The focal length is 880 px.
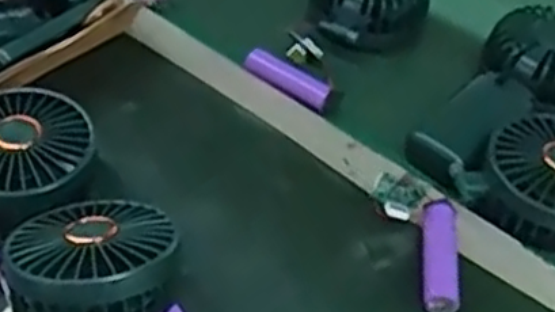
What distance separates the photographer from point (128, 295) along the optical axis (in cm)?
40.5

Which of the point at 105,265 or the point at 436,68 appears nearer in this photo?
the point at 105,265

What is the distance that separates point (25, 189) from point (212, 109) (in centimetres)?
14.1

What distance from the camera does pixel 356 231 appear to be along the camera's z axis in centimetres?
52.7

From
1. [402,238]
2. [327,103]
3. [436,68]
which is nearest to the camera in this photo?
[402,238]

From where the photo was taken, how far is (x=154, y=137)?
0.551 metres

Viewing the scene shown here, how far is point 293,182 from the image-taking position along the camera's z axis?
21.15 inches

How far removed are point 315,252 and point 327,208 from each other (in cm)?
3.4

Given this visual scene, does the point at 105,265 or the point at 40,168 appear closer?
the point at 105,265

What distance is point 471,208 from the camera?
0.526 meters

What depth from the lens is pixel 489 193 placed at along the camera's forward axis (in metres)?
0.528

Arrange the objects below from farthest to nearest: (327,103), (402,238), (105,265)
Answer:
1. (327,103)
2. (402,238)
3. (105,265)

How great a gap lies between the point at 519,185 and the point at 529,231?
2.8cm

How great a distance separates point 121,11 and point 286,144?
0.145m

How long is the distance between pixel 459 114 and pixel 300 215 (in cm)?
15.7

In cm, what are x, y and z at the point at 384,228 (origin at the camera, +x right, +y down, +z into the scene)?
(6.4, 4.4, 53.3)

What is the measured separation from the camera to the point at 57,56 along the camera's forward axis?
0.557 metres

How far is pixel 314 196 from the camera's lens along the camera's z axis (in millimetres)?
535

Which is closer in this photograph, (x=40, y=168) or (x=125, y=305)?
(x=125, y=305)

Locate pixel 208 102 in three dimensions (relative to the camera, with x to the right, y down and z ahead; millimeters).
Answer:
(-45, -35, 567)

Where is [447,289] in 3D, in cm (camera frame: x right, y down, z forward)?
(9.1, 7.2, 48.0)

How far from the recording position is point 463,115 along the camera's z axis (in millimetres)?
616

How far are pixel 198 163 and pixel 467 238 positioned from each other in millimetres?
165
